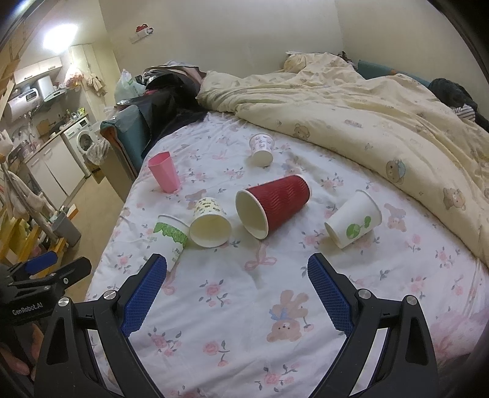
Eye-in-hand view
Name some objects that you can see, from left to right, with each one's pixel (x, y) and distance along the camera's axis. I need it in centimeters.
1. white plastic bag: [97, 153], 72.5 cm
2. white plastic bag: [126, 88], 88.9 cm
3. pink plastic cup: [161, 166], 41.8 cm
4. small white paper cup: [172, 234], 29.0 cm
5. small white paper cup: [210, 227], 30.6 cm
6. small white paper cup: [261, 145], 45.5 cm
7. red paper cup: [262, 209], 27.1 cm
8. small white paper cup: [360, 214], 23.7 cm

